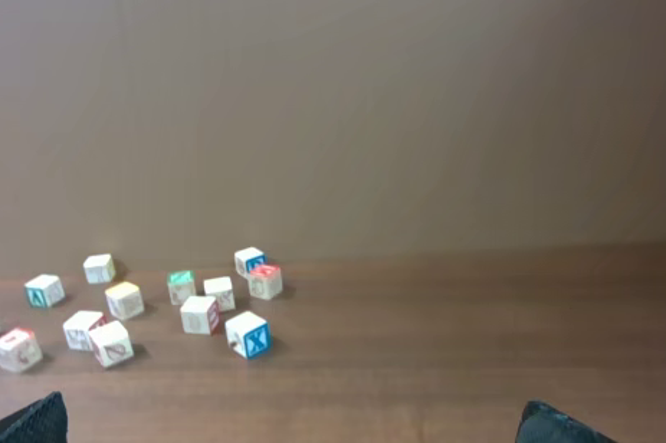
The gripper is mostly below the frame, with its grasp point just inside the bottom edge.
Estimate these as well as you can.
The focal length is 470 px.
I'm aiming for the bee-picture cube at x=199, y=309: left or right from here?
Left, as far as I can tell.

how far the block at x=246, y=327 from gripper fingers
Measure in millimeters.
Around 359 millimetres, I'd say.

Distance the end effector must still advance to draw level with the bee-picture cube at x=199, y=309 in millimeters?
352 millimetres ahead.

